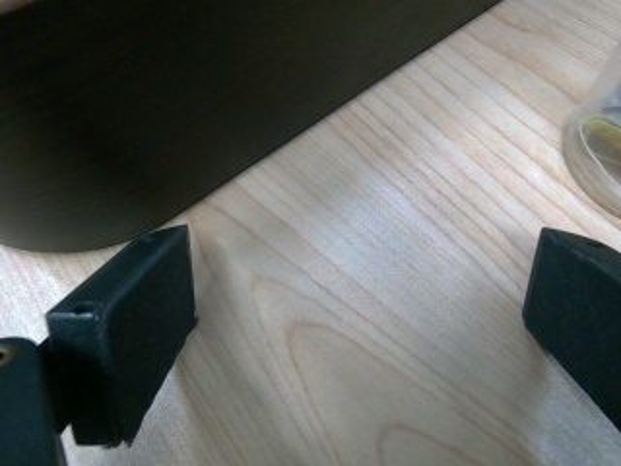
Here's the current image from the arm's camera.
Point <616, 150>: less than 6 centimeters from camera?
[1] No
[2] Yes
[1]
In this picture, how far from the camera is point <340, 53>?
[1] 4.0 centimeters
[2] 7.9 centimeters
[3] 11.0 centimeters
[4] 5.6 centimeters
[3]
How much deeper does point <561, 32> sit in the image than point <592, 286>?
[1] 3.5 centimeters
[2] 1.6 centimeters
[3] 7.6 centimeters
[3]
